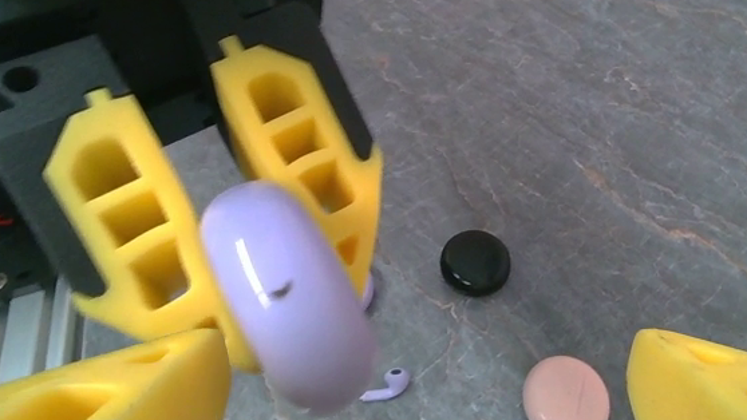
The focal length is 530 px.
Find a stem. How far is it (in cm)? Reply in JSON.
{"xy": [387, 385], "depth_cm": 32.5}
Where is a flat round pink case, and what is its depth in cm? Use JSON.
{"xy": [566, 400], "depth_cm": 29.8}
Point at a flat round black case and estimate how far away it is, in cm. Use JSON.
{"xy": [475, 264], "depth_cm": 35.7}
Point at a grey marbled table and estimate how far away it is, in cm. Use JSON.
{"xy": [636, 82], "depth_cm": 50.2}
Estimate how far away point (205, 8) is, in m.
0.11
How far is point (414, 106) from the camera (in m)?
0.49
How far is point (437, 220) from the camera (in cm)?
40.6
